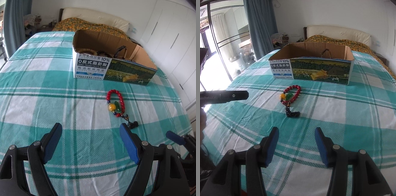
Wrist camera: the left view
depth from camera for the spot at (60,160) 12cm
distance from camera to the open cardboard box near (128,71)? 24cm
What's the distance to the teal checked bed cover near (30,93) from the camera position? 17cm
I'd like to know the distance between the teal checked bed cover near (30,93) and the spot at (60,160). 15cm
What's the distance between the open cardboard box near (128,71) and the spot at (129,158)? 21cm
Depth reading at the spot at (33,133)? 13cm
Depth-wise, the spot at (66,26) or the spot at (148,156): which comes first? The spot at (148,156)
